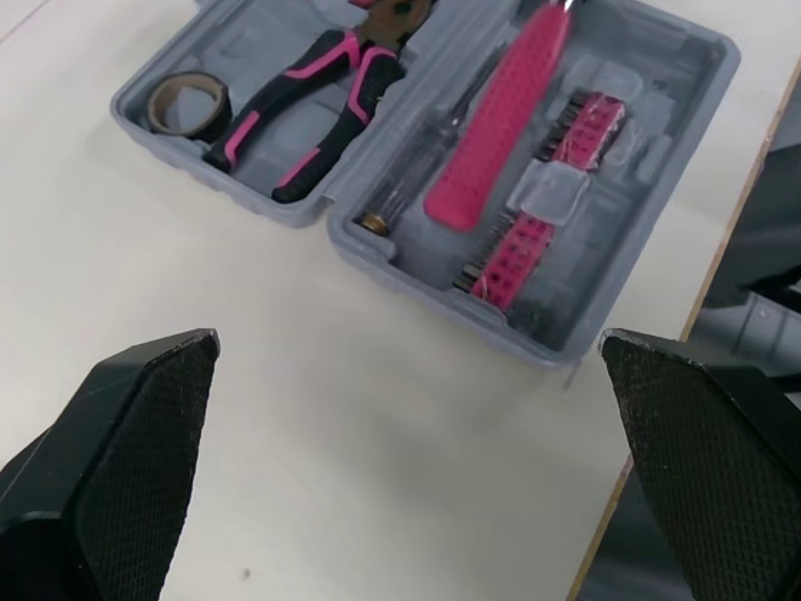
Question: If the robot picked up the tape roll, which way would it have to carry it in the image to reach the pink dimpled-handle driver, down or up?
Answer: down

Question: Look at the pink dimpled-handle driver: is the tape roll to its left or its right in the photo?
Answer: left

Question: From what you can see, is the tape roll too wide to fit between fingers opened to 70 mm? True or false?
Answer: false

